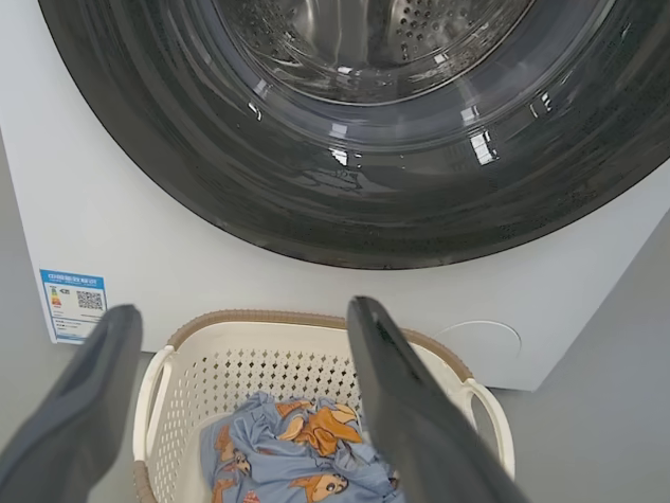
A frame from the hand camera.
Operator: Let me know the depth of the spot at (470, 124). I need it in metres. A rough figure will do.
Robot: Around 0.42 m.
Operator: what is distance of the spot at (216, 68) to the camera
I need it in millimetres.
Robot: Around 370 mm.
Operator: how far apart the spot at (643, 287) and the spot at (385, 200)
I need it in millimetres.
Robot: Around 642 mm.
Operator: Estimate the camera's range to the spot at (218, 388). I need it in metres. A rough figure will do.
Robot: Around 0.52 m.
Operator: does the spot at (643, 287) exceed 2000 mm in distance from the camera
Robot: No.
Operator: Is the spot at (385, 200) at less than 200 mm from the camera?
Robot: No.
